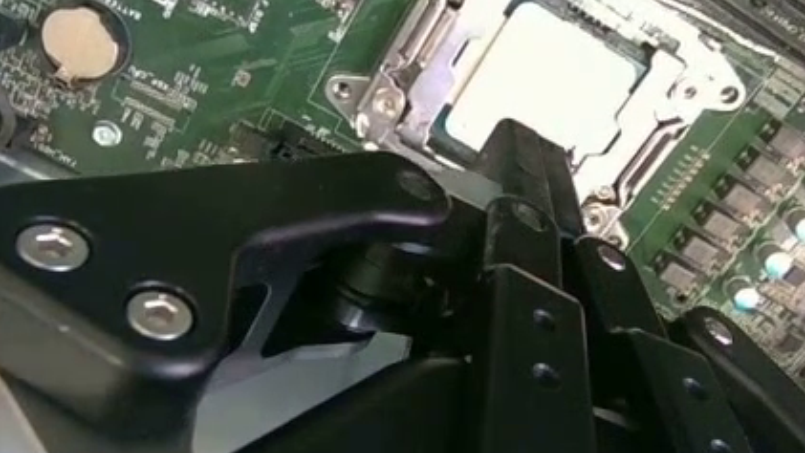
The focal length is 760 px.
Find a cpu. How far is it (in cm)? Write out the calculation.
Location: (553, 71)
Edges: (480, 64), (615, 131)
Span in the image = sqrt((615 - 480)^2 + (131 - 64)^2) = 151 px
True span ≈ 4.3 cm
Distance = focal length * true span / span in the image = 760 * 4.3 / 151 = 21.6 cm
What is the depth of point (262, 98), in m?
0.217
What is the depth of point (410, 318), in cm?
11.3
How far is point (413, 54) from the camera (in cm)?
20.5
